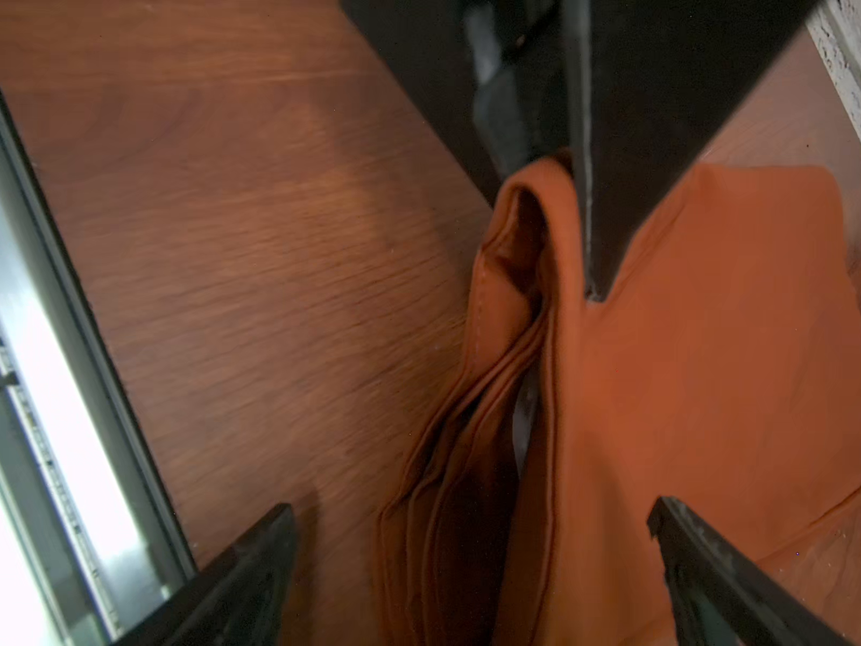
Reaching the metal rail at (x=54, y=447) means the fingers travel 10 cm to the left, 3 cm up and 0 cm back.
